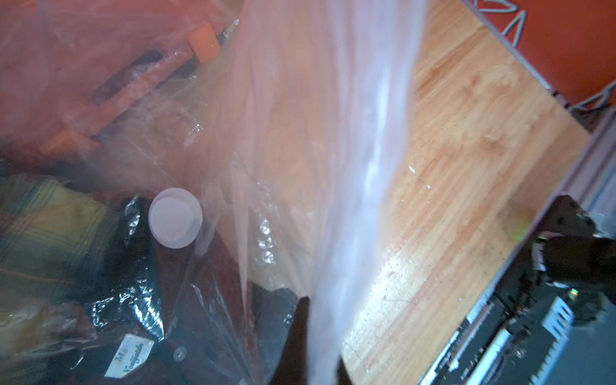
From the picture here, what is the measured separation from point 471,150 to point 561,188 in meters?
0.17

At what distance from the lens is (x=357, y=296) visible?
0.912 ft

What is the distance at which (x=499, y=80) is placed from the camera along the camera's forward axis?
372mm

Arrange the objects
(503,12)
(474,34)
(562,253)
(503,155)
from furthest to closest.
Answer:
(503,12) → (474,34) → (503,155) → (562,253)

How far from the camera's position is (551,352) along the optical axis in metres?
0.30

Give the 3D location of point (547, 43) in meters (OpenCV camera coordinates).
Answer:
(0.448, -0.255, 0.406)

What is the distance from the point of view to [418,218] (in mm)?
308

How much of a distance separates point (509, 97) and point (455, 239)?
0.847ft

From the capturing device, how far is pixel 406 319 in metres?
0.28

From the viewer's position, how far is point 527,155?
35.3 cm

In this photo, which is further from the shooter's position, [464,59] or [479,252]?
[464,59]

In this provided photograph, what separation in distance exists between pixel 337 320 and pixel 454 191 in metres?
0.24

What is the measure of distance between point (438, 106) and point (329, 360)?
1.259ft

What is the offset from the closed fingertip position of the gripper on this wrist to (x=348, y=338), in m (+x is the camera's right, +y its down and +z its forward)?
(0.047, 0.126, 0.173)

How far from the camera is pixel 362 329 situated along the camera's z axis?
272mm

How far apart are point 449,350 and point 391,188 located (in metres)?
0.21

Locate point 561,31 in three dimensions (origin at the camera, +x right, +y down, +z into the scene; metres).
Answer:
(0.451, -0.261, 0.385)

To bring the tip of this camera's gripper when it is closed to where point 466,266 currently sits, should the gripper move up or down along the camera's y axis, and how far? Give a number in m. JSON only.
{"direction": "down", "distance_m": 0.054}

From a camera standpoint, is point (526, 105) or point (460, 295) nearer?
point (460, 295)

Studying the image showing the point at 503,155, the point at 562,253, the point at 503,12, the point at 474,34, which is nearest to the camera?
the point at 562,253

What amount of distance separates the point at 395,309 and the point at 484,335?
0.436 feet

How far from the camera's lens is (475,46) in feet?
1.24

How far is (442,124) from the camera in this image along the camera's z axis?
1.118 feet

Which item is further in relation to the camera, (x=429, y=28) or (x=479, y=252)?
(x=429, y=28)

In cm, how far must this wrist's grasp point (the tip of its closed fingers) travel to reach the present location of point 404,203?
25.4

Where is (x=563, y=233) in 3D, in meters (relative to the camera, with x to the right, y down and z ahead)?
(0.376, 0.065, 0.320)
